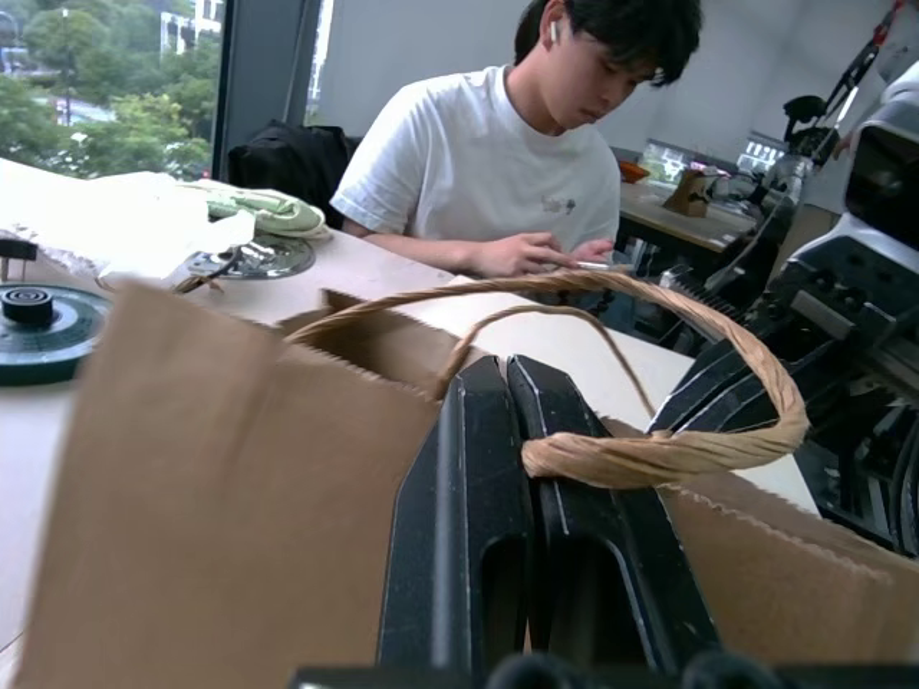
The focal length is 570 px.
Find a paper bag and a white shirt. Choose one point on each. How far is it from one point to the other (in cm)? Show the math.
Paper bag: at (234, 465), depth ≈ 11.1 cm
White shirt: at (448, 165), depth ≈ 87.6 cm
Gap across the image ≈ 31.1 cm
Depth gap = 87.6 - 11.1 = 76.5 cm
Straight-line distance = √(gap across the image² + depth gap²) = √(31.1² + 76.5²) = 82.6 cm
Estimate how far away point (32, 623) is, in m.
0.134
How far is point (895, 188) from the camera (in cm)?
16.8
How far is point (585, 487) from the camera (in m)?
0.063
